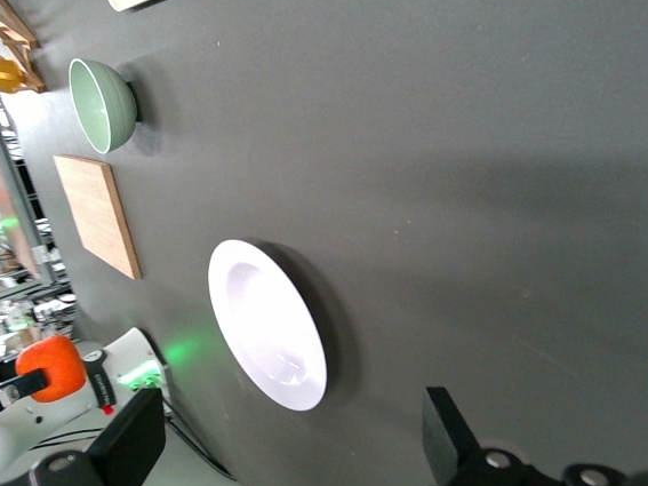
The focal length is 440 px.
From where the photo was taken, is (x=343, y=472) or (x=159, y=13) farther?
(x=343, y=472)

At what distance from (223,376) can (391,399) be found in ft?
1.298

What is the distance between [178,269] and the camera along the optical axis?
0.734 meters

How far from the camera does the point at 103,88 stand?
0.587 metres

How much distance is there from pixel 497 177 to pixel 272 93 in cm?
23.1

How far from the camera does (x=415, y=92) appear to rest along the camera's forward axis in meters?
0.313

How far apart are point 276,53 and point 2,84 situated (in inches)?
33.02

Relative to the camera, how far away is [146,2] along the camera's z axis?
0.530 m

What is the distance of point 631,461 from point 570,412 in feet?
0.138

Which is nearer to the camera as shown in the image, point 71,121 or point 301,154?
point 301,154

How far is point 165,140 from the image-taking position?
61.3cm

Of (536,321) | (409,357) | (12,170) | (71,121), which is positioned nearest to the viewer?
(536,321)

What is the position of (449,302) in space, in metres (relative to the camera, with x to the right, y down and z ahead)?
(0.100, 0.047, 0.352)

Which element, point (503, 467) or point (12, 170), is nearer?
point (503, 467)

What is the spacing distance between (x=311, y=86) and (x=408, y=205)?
0.135 metres

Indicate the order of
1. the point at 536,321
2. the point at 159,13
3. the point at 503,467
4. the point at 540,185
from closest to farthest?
the point at 503,467 < the point at 540,185 < the point at 536,321 < the point at 159,13

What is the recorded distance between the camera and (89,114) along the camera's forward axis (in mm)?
670

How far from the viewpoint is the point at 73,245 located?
125.1 cm

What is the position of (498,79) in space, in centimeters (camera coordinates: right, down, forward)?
(10.6, -9.9, 27.0)

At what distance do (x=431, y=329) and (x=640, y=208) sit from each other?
182 millimetres

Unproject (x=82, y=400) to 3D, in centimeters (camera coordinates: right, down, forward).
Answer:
(-49.7, 32.5, 89.2)

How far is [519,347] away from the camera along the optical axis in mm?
320

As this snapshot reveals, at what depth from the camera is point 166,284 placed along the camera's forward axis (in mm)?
799
